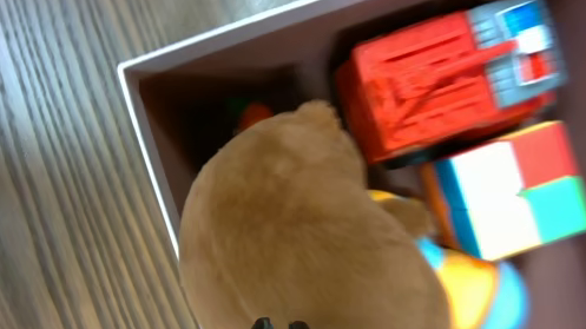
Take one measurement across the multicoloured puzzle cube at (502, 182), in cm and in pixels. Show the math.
Physical span ≈ 5.0 cm
Edge pixels: (490, 142), (525, 250)
Span in pixels = √((525 - 490)² + (250 - 142)²) = 114 px
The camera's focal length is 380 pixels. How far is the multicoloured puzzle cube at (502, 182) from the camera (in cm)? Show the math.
Distance = focal length · physical span / span in pixels = 380 · 5.0 / 114 = 16.7 cm
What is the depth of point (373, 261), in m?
0.118
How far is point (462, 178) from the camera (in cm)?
16.6
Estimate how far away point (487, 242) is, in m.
0.166
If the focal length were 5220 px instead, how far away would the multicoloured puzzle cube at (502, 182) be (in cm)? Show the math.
Distance = focal length · physical span / span in pixels = 5220 · 5.0 / 114 = 228.9 cm
